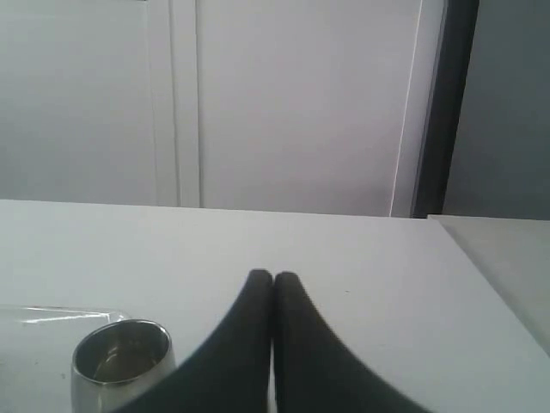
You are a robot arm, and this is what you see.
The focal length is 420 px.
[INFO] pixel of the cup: 121,362
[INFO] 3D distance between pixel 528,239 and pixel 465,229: 0.093m.
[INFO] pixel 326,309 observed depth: 0.507m.
